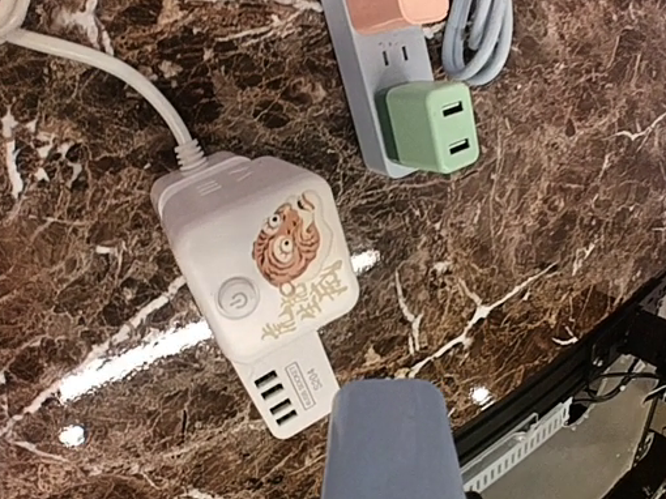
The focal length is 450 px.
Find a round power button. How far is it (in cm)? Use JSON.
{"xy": [237, 293], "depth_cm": 14.0}
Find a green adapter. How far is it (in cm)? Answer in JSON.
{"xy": [428, 112], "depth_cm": 18.4}
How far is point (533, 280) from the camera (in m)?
0.387
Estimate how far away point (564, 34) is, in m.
0.317
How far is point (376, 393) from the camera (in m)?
0.095
